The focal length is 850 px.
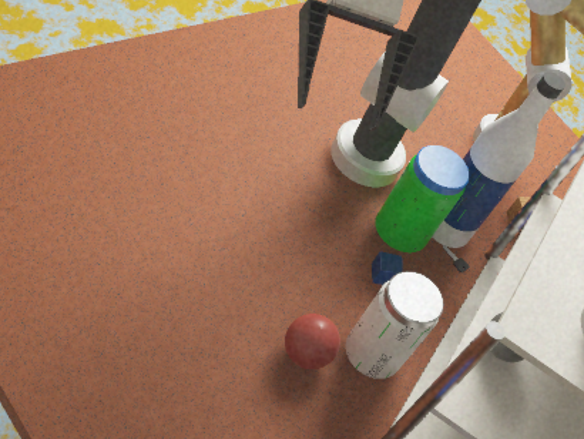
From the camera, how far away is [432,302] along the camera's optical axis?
970 millimetres

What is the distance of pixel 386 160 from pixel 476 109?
0.934 feet

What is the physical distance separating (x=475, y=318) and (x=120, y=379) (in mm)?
403

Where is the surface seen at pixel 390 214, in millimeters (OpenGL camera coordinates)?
(136, 7, -1158)

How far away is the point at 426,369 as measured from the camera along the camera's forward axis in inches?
42.08

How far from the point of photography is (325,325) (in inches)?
39.13

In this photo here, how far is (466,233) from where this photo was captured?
1.202 metres

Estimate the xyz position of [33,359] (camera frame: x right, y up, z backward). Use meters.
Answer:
(-0.279, -0.152, -0.934)

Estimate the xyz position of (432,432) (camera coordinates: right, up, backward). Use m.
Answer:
(0.171, -0.259, -1.014)

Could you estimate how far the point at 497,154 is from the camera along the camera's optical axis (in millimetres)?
1087

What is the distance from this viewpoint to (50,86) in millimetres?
1182

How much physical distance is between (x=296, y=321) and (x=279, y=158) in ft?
1.010

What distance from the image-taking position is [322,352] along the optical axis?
98.5 centimetres

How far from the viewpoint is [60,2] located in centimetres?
263.0

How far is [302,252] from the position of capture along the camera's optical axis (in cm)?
113.7
